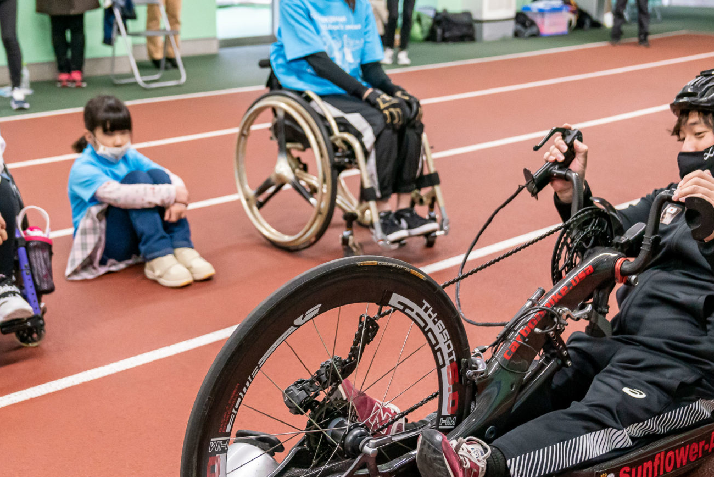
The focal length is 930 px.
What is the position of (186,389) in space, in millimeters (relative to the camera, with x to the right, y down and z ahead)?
(-515, 455, 2803)

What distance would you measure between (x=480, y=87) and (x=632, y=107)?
1452 mm

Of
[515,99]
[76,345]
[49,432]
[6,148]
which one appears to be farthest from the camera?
[515,99]

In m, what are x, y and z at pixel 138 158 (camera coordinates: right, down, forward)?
(-0.87, -0.32, 3.64)

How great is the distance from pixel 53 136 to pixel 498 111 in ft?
10.9

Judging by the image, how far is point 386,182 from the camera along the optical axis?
3.80 meters

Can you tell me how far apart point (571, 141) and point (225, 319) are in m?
1.55

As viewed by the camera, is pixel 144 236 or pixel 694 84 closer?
pixel 694 84

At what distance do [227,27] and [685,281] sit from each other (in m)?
11.0

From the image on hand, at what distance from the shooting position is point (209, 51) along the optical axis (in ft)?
33.5

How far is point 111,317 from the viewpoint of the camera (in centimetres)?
334

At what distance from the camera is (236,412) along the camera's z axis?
1.68 metres

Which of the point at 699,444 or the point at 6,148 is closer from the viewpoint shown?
the point at 699,444

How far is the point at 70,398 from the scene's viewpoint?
2.75 metres

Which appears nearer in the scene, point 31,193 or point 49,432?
point 49,432

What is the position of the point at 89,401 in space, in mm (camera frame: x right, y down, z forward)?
(-789, 480, 2727)

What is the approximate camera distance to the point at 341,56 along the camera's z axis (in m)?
3.95

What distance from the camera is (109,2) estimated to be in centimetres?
816

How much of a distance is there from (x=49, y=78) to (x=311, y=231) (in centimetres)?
534

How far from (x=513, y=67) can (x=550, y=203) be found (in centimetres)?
496

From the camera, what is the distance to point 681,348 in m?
2.27

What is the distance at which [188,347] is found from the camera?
10.2 ft

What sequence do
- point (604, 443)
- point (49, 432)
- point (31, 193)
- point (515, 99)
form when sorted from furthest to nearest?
point (515, 99) > point (31, 193) > point (49, 432) > point (604, 443)
